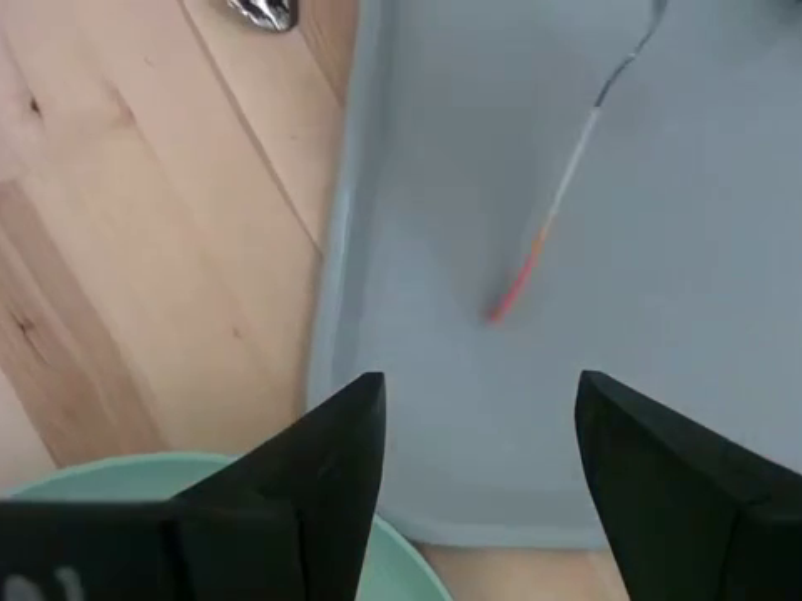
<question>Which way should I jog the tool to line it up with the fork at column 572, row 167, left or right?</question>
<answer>Right.</answer>
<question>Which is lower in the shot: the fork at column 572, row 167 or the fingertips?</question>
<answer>The fingertips.</answer>
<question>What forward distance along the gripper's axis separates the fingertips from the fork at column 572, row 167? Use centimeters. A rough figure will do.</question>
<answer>22 cm.</answer>
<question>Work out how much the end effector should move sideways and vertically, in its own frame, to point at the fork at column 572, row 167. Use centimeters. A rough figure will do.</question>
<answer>Right: 7 cm, then up: 2 cm.</answer>
